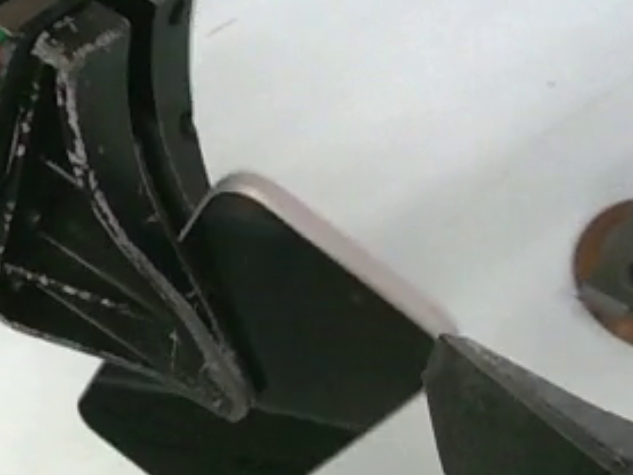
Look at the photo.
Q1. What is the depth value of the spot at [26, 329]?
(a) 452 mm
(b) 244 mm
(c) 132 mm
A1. (b) 244 mm

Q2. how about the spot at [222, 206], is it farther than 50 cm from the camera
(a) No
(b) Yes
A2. (a) No

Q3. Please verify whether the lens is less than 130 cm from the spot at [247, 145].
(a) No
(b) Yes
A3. (b) Yes

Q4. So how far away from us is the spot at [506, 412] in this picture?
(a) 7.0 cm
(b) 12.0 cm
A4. (b) 12.0 cm

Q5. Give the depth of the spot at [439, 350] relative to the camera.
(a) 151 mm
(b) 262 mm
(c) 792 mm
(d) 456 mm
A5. (a) 151 mm

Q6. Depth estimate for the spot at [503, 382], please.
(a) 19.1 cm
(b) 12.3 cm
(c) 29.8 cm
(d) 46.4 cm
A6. (b) 12.3 cm

